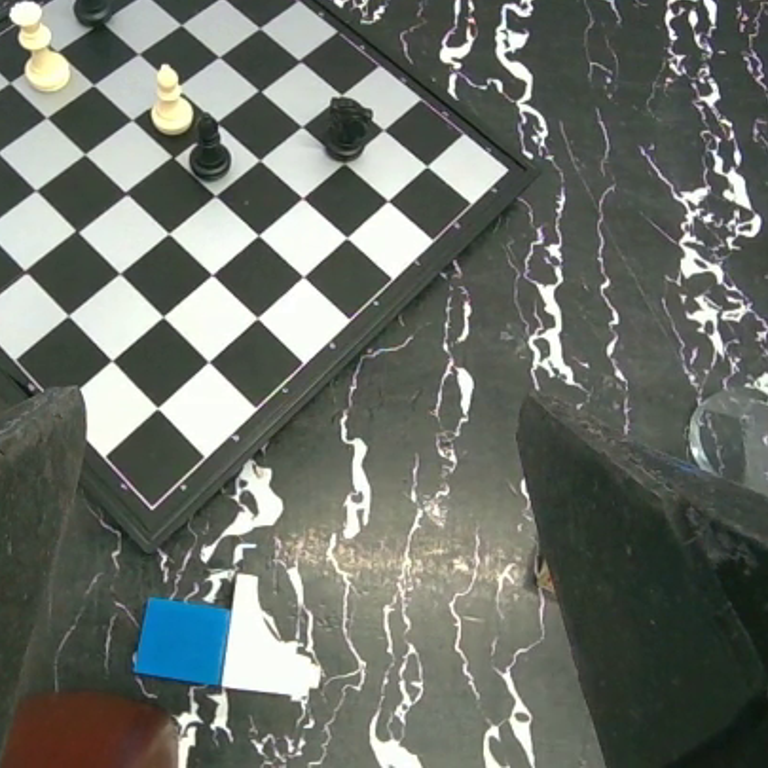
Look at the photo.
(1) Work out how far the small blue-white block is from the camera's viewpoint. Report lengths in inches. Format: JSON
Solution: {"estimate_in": 12.9}
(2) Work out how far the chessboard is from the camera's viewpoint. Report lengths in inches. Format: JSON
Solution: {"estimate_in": 15.9}
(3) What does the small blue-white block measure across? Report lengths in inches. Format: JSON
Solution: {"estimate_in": 1.5}
